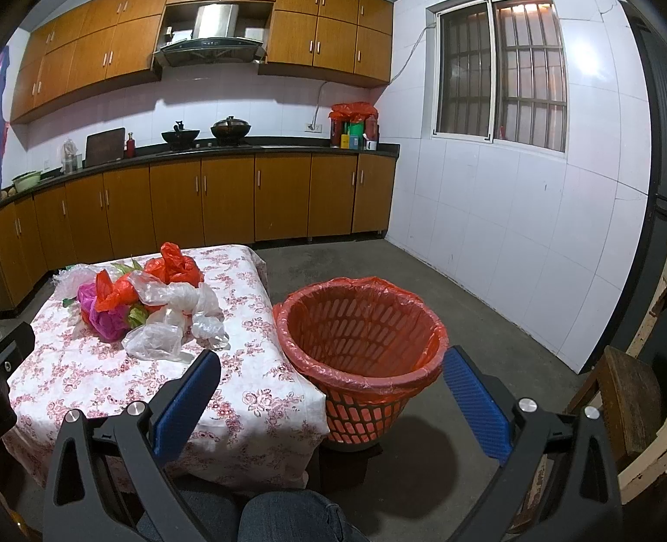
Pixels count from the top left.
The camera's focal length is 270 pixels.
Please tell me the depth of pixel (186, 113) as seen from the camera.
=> The camera is 1731 millimeters from pixel (186, 113).
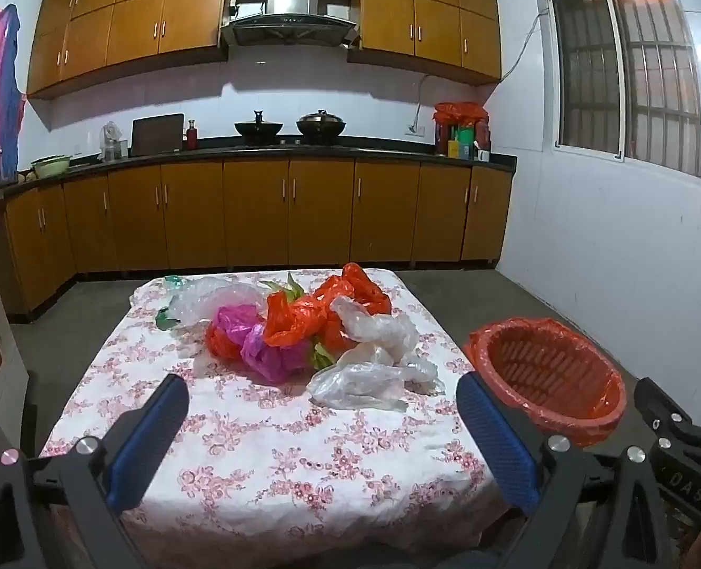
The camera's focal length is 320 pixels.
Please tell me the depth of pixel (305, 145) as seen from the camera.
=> The camera is 1871 millimeters from pixel (305, 145).
